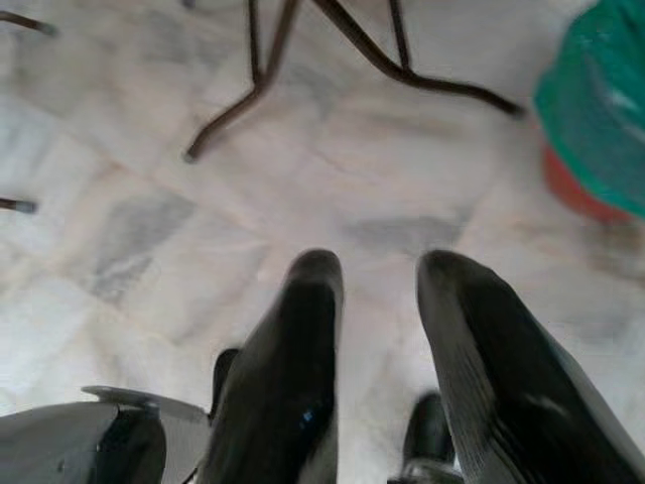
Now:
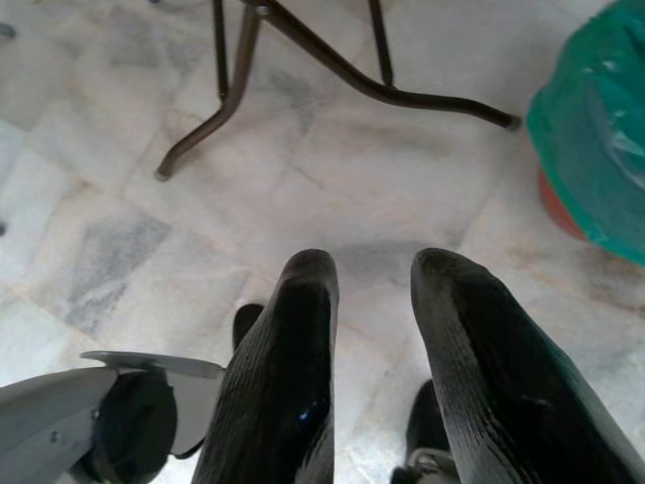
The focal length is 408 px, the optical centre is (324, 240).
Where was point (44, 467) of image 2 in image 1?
moved
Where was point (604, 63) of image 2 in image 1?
[602, 35]
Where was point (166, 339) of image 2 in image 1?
[188, 308]
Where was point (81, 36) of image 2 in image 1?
[117, 36]
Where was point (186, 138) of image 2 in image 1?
[218, 117]
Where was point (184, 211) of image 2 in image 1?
[210, 190]
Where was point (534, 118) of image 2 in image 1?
[538, 92]
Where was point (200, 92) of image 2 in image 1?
[227, 85]
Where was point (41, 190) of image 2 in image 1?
[73, 171]
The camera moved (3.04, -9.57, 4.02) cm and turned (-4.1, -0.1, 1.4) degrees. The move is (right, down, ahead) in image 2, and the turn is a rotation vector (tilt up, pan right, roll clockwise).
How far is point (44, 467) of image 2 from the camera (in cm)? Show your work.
Match in image 1: it moved, so can't triangulate
Depth ≈ 23.5 cm
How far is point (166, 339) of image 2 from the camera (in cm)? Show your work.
Match in image 1: (188, 308)
Lens distortion: small
With the camera's turn undone = (188, 308) rotated by (4.1, 0.1, -1.4) degrees = (191, 282)
Parallax in y = 282 - 339 = -57 px
Pixels from centre = 282 - 240 = 42 px
Depth = (focal length · move down - pixels from centre · move ahead) / parallax = (408 · (-9.57) - 42 · 4.02) / (-57) = (-3904.56 - 168.84) / (-57) = -4073.4 / (-57) = 71.5 cm
